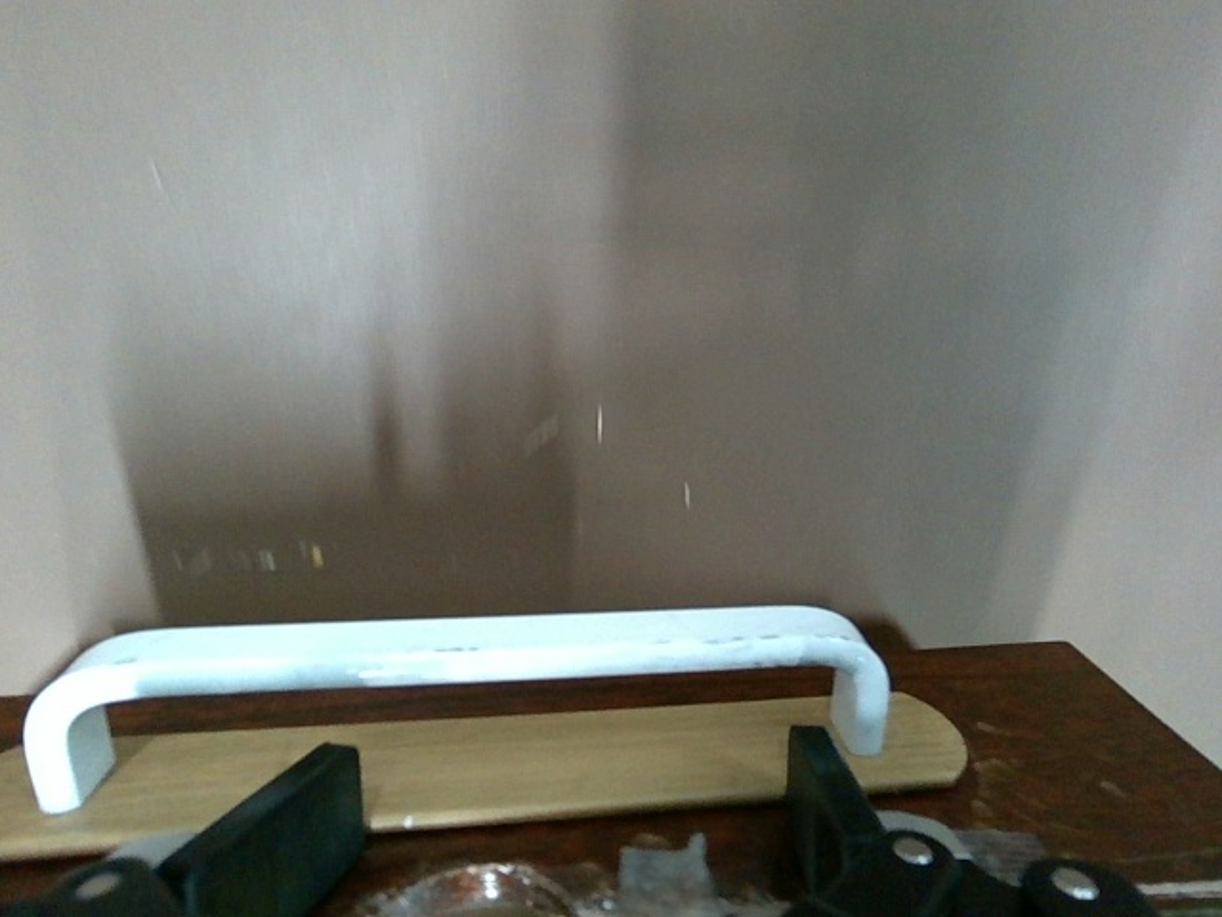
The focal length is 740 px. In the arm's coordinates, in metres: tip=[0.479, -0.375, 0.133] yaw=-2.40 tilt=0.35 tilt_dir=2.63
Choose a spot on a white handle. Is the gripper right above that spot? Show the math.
White handle: at (531, 648)
Where the gripper would land: (548, 482)
Offset right in the image ≈ -0.008 m
Offset up in the image ≈ 0.015 m, ignoring height (the point only appears below the landing spot because of the viewpoint)
Image right, in the arm's axes = (cos(yaw), sin(yaw)) = (cos(-2.40), sin(-2.40)) = (-0.737, -0.675)
Image up, in the arm's axes = (-sin(yaw), cos(yaw)) = (0.675, -0.737)
Move = offset right × image right + offset up × image up = -0.008 × (-0.737, -0.675) + 0.015 × (0.675, -0.737) = (0.016, -0.006) m
New position = tip + move = (0.479, -0.375) + (0.016, -0.006) = (0.495, -0.381) m
Distance to move = √(0.016² + (-0.006)²) = 0.017 m
Lined up (within 0.02 m)? 0.017 < 0.02, so yes
